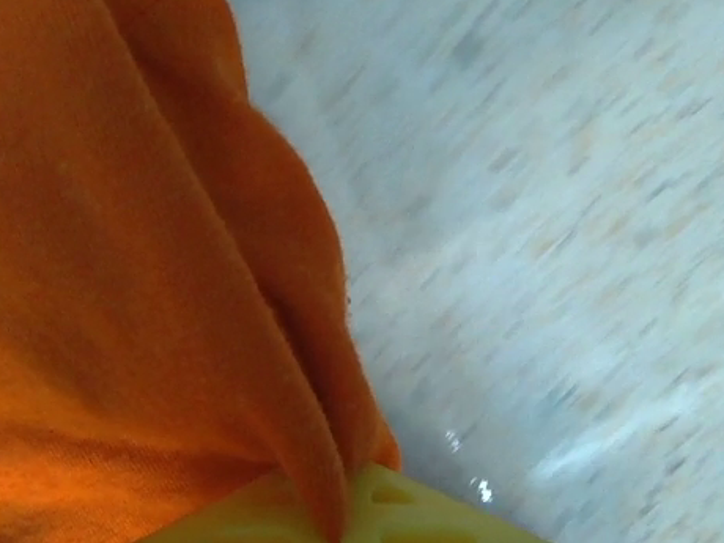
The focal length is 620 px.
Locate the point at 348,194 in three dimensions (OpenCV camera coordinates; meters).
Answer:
(-0.003, -0.015, 0.119)

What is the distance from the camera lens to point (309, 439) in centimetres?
8.3

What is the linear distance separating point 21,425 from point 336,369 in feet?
0.183

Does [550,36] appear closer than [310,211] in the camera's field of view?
No

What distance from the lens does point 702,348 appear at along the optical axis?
148 mm

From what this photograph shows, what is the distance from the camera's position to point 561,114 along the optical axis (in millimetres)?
128

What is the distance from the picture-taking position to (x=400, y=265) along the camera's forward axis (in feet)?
0.409

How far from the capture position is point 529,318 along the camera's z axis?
0.134 m

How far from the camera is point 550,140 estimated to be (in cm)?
12.8

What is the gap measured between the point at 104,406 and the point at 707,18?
0.468ft

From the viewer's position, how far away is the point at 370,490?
82mm

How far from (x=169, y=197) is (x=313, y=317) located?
29 millimetres

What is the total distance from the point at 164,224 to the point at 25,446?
4.8 centimetres

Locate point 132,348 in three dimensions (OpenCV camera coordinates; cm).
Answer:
(-3.8, 1.3, 9.9)

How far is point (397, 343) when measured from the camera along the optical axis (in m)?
0.127

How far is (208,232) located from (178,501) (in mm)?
49

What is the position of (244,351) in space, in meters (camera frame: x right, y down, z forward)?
(-0.018, 0.012, 0.091)

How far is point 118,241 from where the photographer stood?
0.096 metres

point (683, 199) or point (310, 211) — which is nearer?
point (310, 211)

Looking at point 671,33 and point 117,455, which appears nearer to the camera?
point 117,455

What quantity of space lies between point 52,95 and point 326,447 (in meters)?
0.067
